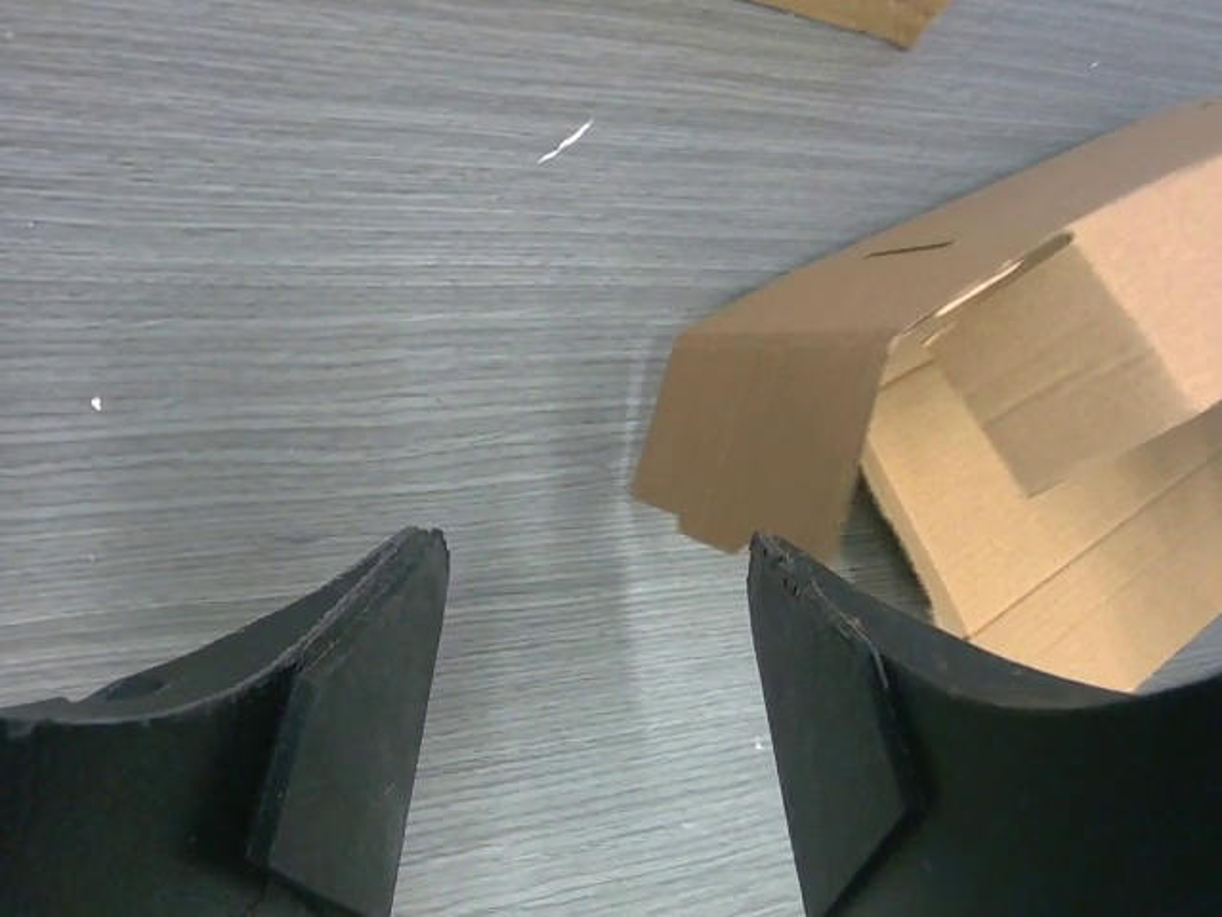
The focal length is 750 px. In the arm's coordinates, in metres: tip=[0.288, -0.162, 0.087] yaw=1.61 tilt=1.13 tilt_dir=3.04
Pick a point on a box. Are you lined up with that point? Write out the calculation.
Box: at (1007, 354)
Where the gripper would land if lowered straight down: (527, 582)
Error right in the image ≈ 0.103 m
Error up in the image ≈ 0.051 m
Image right, in the arm's axes = (cos(yaw), sin(yaw)) = (cos(1.61), sin(1.61)) = (-0.039, 0.999)
Image up, in the arm's axes = (-sin(yaw), cos(yaw)) = (-0.999, -0.039)
Move = error right × image right + error up × image up = 0.103 × (-0.039, 0.999) + 0.051 × (-0.999, -0.039) = (-0.055, 0.101) m
Goal = tip + move = (0.288, -0.162) + (-0.055, 0.101) = (0.233, -0.061) m
Distance to move = √((-0.055)² + 0.101²) = 0.115 m
Lined up (within 0.02 m)? 0.115 ≥ 0.02, so no
